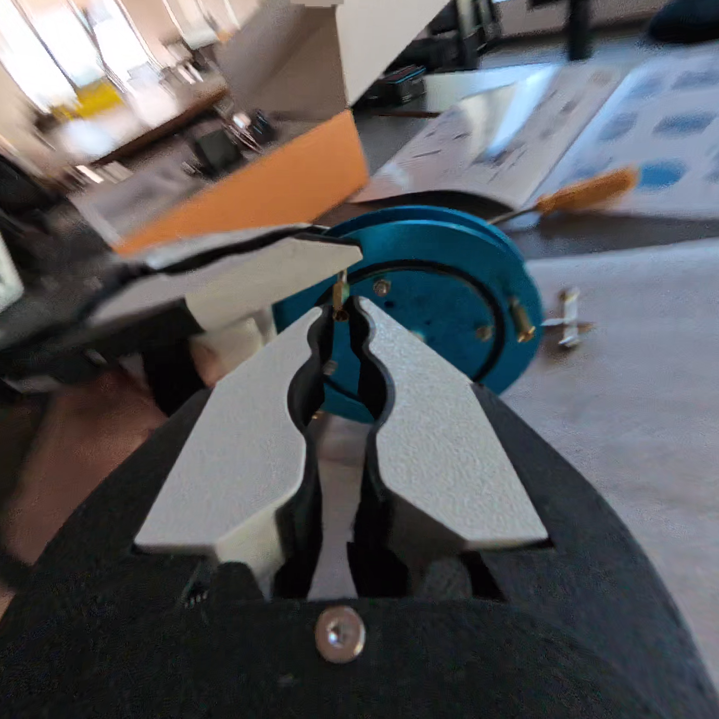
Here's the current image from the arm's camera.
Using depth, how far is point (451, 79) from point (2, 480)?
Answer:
Approximately 192.7cm.
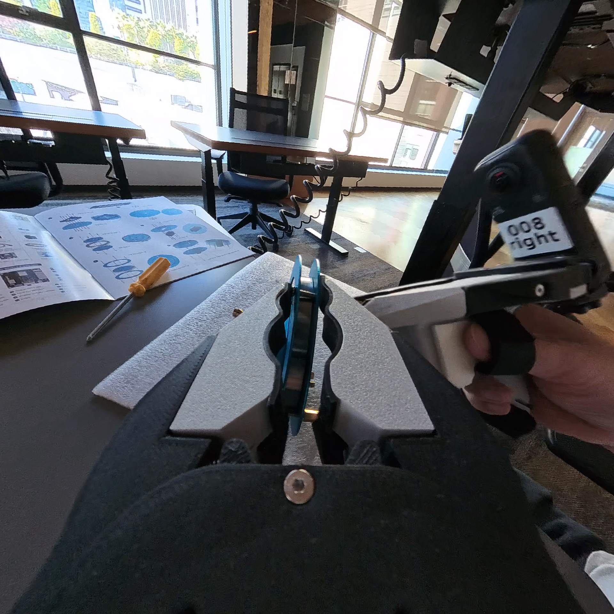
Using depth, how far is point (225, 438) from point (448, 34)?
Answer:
Approximately 80.1cm.
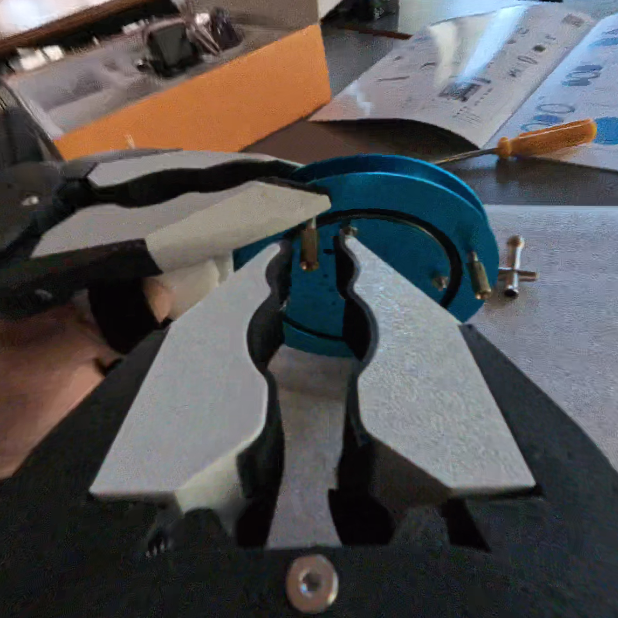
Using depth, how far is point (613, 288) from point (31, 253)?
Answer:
Approximately 27.6cm.
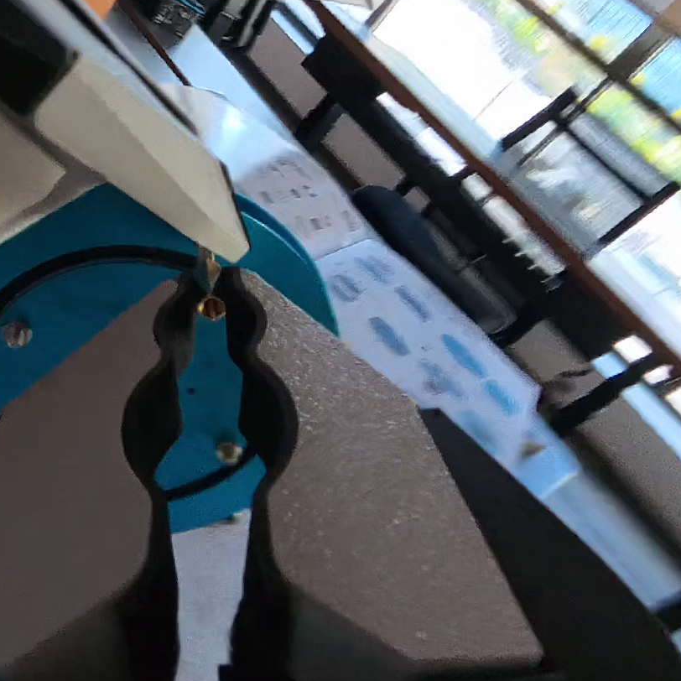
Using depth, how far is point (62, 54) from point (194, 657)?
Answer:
Approximately 18.3cm.
